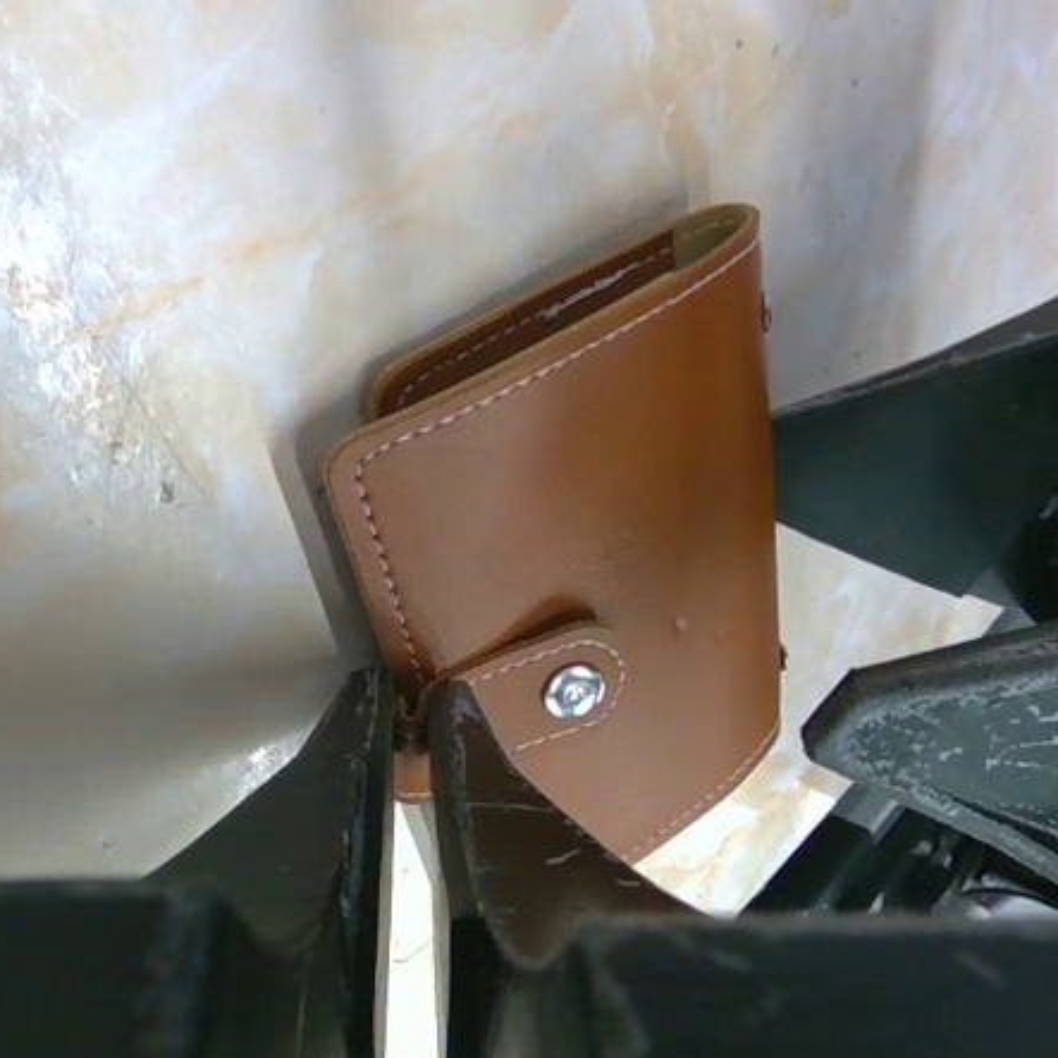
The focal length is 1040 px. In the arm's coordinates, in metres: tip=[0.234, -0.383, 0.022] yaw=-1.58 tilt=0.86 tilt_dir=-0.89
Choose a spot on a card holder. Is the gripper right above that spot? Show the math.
Card holder: at (555, 476)
Going straight down, the gripper lands at: (370, 687)
Gap right in the image ≈ 0.019 m
Gap up in the image ≈ 0.033 m
Image right, in the arm's axes = (cos(yaw), sin(yaw)) = (cos(-1.58), sin(-1.58)) = (-0.009, -1.000)
Image up, in the arm's axes = (-sin(yaw), cos(yaw)) = (1.000, -0.009)
Move = gap right · image right + gap up · image up = 0.019 · (-0.009, -1.000) + 0.033 · (1.000, -0.009) = (0.033, -0.019) m
Target = tip + move = (0.234, -0.383) + (0.033, -0.019) = (0.267, -0.402) m
Distance to move = √(0.033² + (-0.019)²) = 0.038 m
Lined up (within 0.02 m)? 0.038 ≥ 0.02, so no
